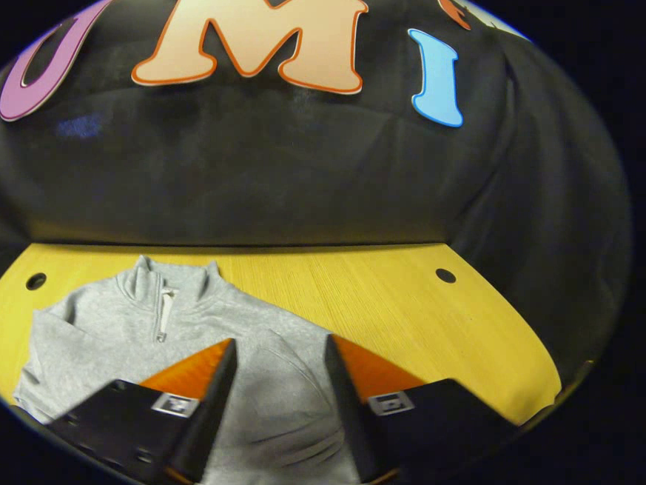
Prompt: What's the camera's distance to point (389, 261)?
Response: about 50 cm

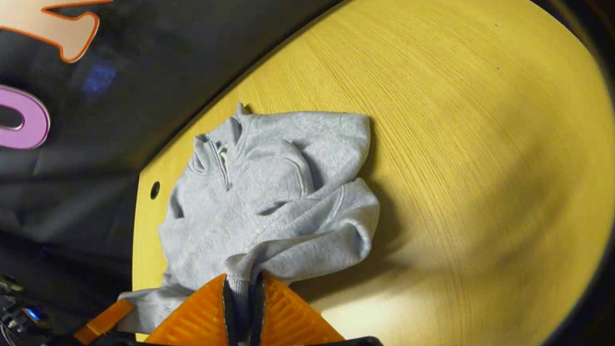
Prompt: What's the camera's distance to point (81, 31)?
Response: about 23 cm

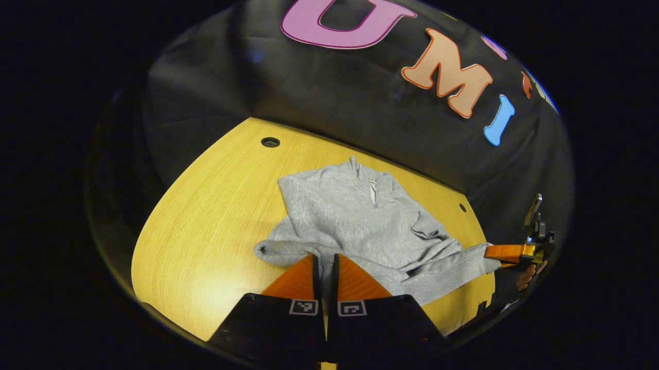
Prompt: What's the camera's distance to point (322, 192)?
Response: about 34 cm

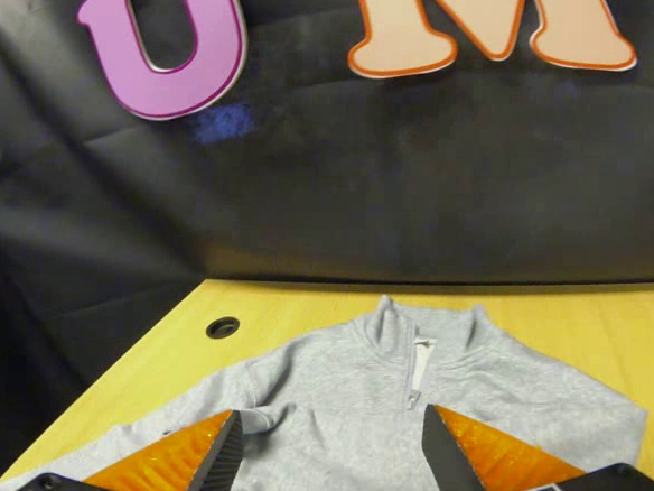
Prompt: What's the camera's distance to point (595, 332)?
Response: about 36 cm

